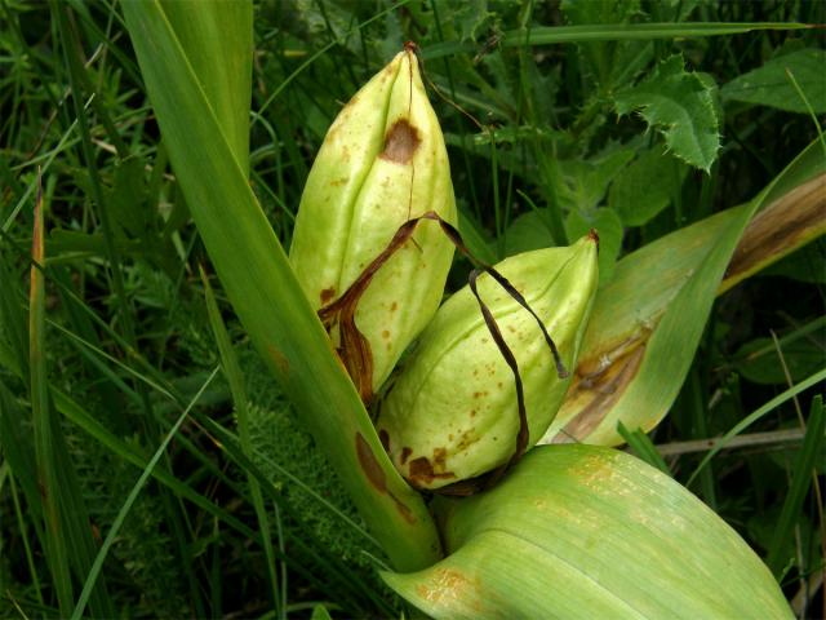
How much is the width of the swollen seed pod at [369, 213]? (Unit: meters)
0.021
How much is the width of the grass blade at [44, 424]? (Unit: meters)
0.003
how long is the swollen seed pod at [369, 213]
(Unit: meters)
0.049
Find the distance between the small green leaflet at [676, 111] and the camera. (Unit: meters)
0.256
